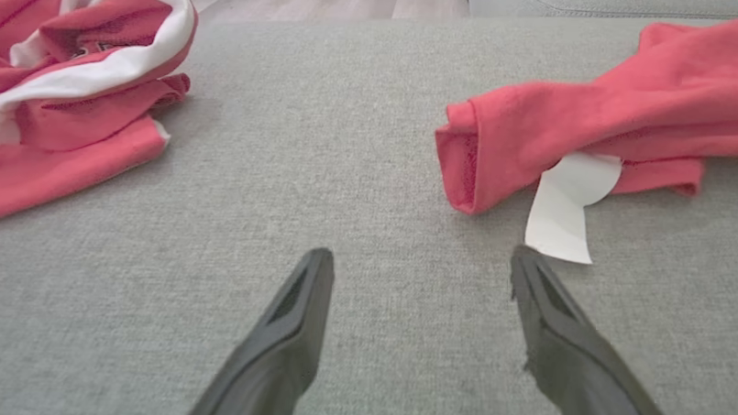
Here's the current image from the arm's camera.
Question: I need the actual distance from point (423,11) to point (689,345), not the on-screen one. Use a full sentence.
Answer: The direct distance between point (423,11) and point (689,345) works out to 169.8 cm.

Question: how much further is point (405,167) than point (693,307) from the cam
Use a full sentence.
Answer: The offset in depth of point (405,167) relative to point (693,307) is 6.7 cm.

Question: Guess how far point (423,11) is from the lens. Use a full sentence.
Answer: As far as I can tell, point (423,11) is 164.4 cm from the camera.

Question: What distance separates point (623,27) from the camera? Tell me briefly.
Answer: The distance between the lens and point (623,27) is 32.8 cm.

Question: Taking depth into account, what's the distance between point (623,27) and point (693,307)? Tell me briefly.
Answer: Straight-line distance, point (623,27) to point (693,307): 27.3 cm.

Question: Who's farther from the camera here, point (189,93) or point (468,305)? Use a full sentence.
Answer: Of the pair point (189,93) and point (468,305), the one farther out is point (189,93).

